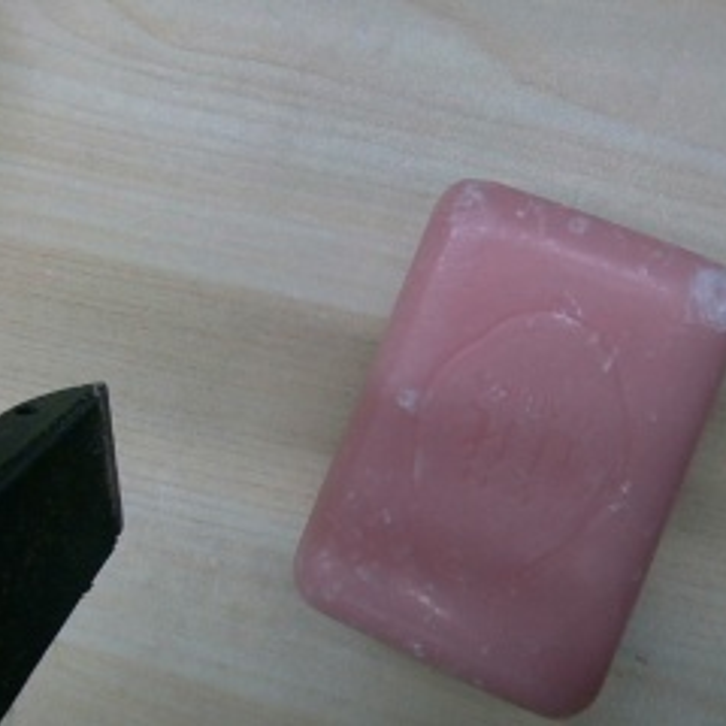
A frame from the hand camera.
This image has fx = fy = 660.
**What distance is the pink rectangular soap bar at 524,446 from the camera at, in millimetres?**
about 102 millimetres

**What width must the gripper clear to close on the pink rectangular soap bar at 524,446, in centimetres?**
about 5.1 centimetres

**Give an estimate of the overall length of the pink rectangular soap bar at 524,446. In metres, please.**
about 0.076 metres

